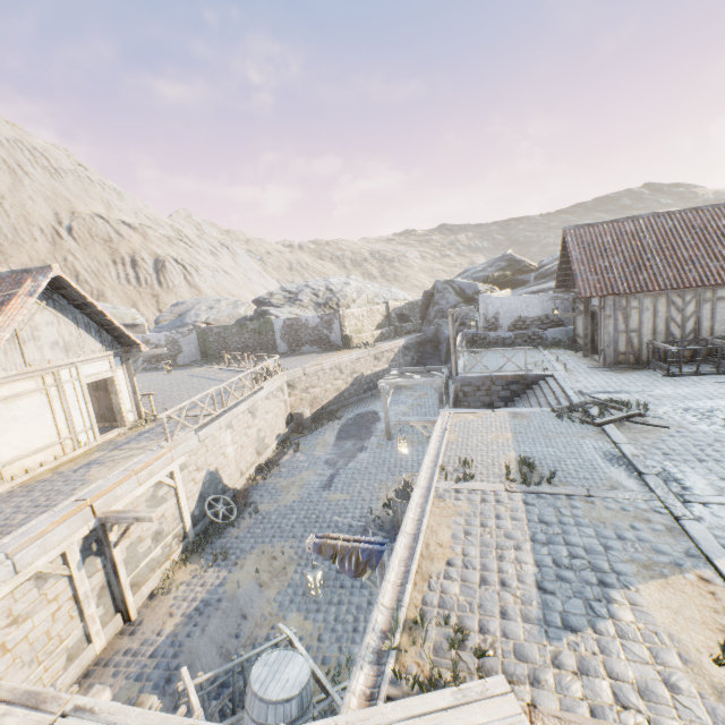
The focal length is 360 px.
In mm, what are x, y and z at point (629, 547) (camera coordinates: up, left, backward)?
(-2726, -3927, -5336)

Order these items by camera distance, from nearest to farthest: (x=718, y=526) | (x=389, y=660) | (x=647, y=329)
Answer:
1. (x=389, y=660)
2. (x=718, y=526)
3. (x=647, y=329)

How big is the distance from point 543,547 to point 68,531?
31.3 feet

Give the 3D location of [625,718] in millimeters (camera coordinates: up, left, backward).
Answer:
(-3279, -2424, -3336)

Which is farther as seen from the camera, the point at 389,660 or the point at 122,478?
the point at 122,478

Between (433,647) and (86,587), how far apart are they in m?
8.34

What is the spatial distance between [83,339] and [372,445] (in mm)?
12540

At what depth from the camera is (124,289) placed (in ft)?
169

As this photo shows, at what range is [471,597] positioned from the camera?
4812mm

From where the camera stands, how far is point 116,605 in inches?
357

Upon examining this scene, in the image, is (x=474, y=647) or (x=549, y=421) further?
(x=549, y=421)

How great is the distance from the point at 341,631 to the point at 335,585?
1381 millimetres

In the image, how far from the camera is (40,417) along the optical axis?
11086mm

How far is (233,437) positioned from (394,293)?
31.2 metres

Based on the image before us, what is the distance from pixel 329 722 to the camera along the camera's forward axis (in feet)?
11.1

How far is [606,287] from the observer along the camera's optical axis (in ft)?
47.1

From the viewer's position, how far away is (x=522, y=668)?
152 inches

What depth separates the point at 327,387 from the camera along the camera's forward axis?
24.0 m

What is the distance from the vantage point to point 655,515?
5930mm

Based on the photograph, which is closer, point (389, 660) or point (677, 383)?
point (389, 660)

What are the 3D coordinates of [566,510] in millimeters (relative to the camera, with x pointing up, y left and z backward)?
(-2582, -3572, -6332)

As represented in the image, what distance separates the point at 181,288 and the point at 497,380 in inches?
2116

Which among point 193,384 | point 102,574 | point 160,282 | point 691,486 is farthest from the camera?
point 160,282
